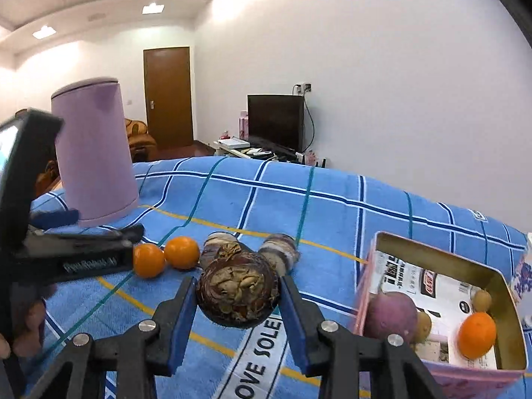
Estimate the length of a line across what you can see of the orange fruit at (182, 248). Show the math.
Actual size ≈ 3.5 cm
Edges: (182, 236), (182, 269)
Apparent size = 269 - 236 = 33 px
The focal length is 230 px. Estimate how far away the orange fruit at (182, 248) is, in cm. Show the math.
Distance = focal length · actual size / apparent size = 230 · 3.5 / 33 = 24.4 cm
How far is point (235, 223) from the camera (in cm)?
31.3
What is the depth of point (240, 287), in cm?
10.3
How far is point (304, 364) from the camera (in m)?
0.06
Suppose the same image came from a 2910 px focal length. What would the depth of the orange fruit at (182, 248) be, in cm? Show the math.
Distance = focal length · actual size / apparent size = 2910 · 3.5 / 33 = 308.6 cm
